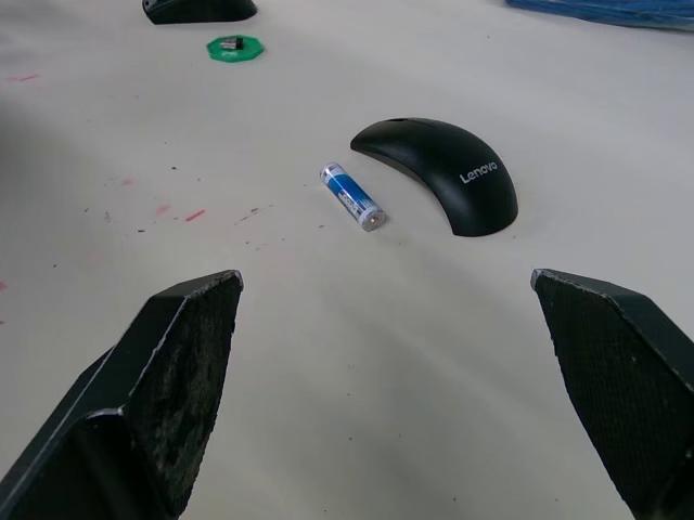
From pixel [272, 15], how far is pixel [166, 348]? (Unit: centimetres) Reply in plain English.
Just about 46 centimeters.
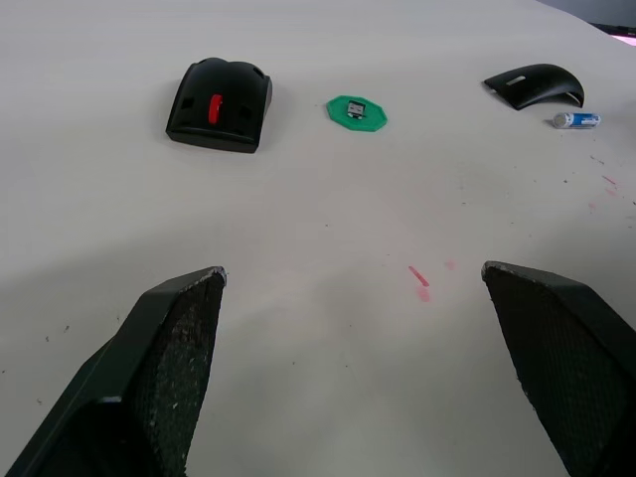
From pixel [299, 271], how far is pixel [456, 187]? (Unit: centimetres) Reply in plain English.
Just about 14 centimeters.
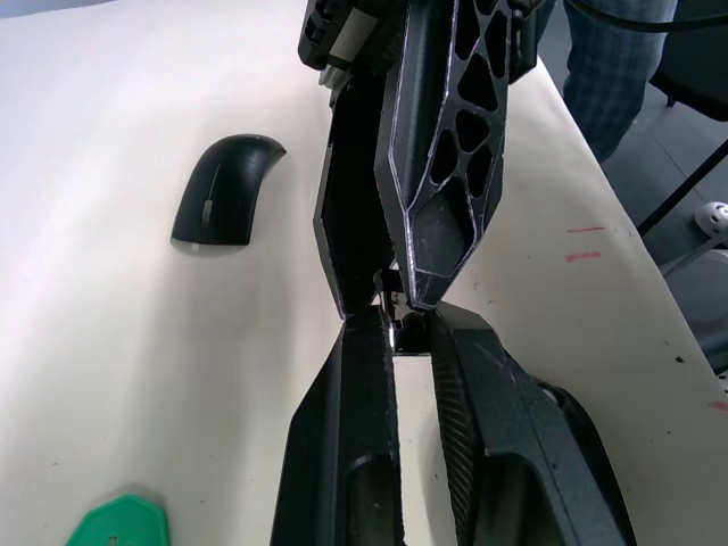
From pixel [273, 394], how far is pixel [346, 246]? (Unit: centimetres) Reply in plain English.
Just about 13 centimeters.
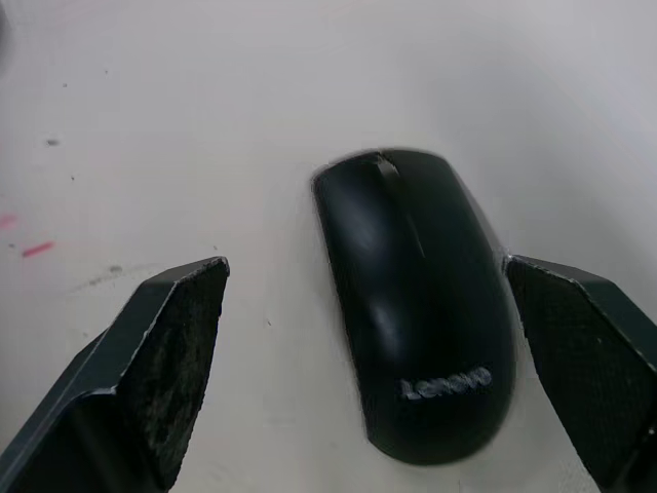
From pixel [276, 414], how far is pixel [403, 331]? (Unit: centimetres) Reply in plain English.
Just about 5 centimeters.
